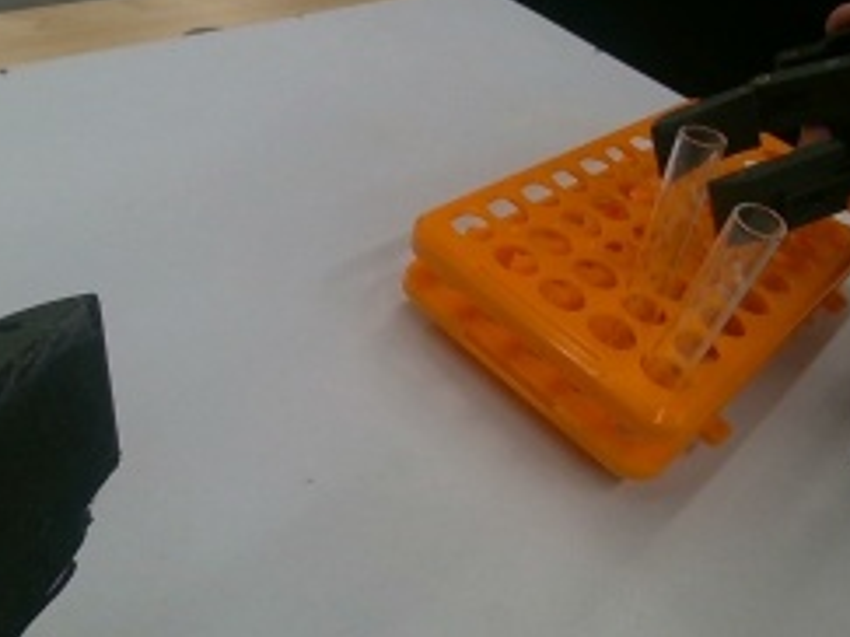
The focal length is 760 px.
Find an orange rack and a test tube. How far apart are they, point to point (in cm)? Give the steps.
Orange rack: pixel (526, 246), depth ≈ 29.3 cm
Test tube: pixel (753, 229), depth ≈ 21.8 cm
Difference across the image ≈ 5.4 cm
Depth difference = 29.3 − 21.8 = 7.5 cm
Distance = √(difference across the image² + depth difference²) = √(5.4² + 7.5²) = 9.2 cm
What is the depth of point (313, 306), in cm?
31.4
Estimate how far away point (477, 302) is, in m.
0.278
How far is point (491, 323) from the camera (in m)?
0.293
